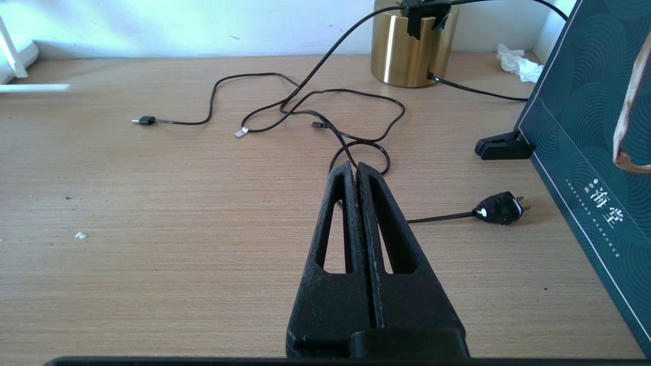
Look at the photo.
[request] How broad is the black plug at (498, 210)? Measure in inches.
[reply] 1.2 inches
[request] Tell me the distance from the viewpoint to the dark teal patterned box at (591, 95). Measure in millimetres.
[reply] 295 millimetres
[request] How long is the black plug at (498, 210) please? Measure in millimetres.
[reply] 45 millimetres
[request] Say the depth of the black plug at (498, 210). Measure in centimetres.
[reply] 32.2 centimetres
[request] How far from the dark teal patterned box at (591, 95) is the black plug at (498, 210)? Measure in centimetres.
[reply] 13.1 centimetres
